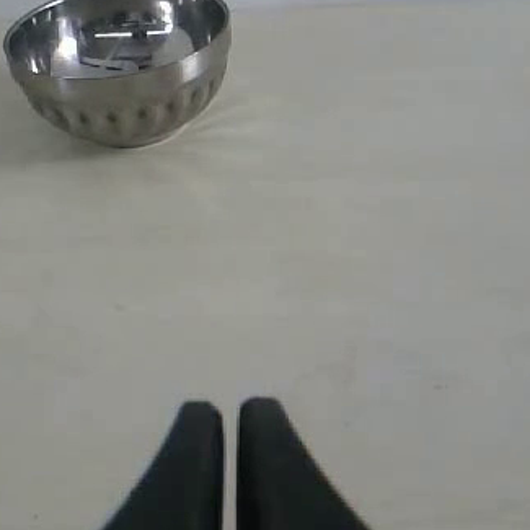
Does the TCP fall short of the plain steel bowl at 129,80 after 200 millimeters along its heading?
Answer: yes
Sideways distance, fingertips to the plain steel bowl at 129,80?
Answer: left by 52 millimeters
